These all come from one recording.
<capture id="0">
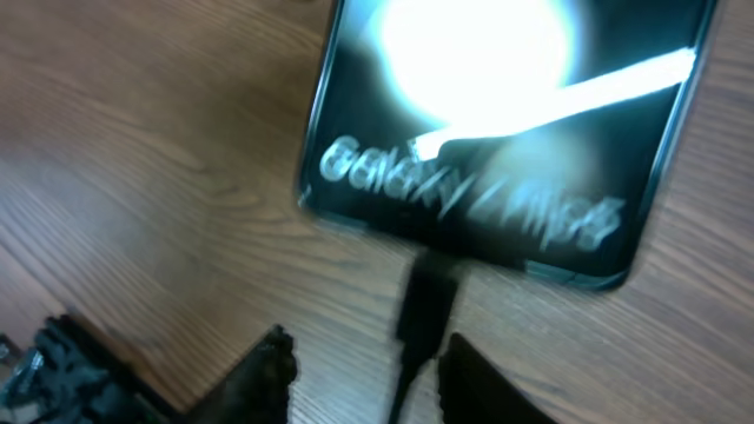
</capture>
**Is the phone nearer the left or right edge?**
Right

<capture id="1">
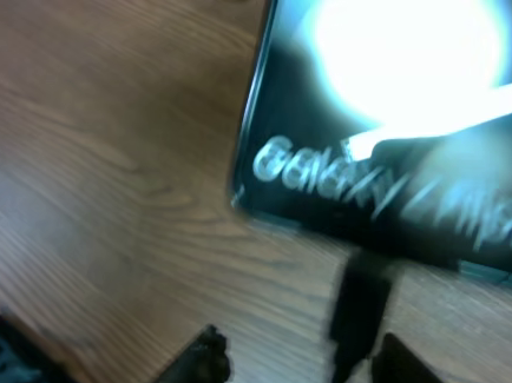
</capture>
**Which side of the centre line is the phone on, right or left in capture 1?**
Right

